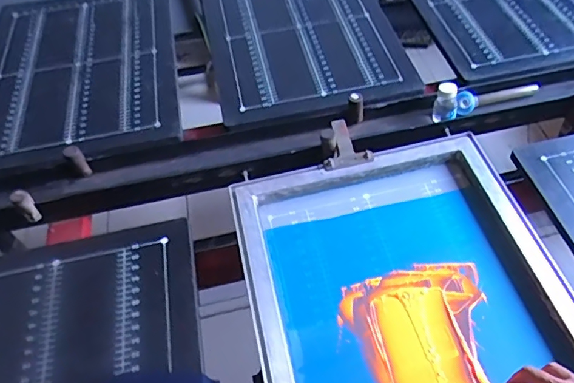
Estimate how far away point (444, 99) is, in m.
0.832
